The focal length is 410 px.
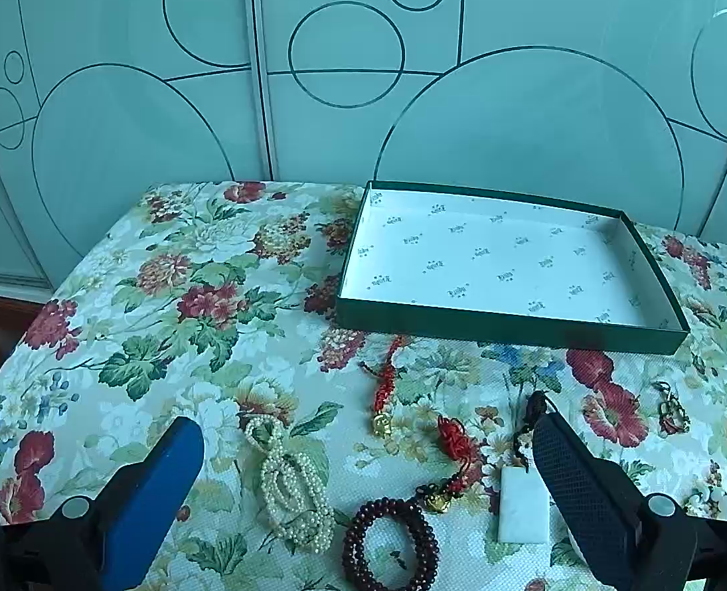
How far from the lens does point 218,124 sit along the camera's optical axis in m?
0.55

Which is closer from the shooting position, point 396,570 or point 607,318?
point 396,570

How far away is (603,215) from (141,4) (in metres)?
0.71

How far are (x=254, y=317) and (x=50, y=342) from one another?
0.24 m

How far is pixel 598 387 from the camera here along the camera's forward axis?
0.30 metres

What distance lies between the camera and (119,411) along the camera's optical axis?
284 millimetres

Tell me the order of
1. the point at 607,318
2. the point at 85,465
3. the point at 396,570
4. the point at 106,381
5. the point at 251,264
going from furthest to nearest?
the point at 251,264, the point at 607,318, the point at 106,381, the point at 85,465, the point at 396,570

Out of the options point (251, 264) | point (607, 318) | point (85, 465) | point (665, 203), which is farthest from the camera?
point (665, 203)

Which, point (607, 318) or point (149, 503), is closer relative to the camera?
point (149, 503)

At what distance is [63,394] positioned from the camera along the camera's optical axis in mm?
292

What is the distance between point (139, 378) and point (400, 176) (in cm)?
43.4

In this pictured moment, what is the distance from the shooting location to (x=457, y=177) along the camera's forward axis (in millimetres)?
556

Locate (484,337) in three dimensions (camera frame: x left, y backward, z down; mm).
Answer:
(-102, -331, 35)

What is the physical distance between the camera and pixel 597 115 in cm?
45.1

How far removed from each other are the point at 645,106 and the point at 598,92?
0.08 m

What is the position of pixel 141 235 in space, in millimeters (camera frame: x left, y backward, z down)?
(289, -469, -80)

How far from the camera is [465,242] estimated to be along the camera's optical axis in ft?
1.45

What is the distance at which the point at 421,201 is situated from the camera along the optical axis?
483 mm

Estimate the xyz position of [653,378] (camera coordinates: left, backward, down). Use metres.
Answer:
(-0.266, -0.299, 0.074)

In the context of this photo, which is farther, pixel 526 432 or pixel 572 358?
pixel 572 358

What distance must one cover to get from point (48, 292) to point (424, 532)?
1.19 metres

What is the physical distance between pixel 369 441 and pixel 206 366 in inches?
5.89

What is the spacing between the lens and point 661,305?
1.129ft
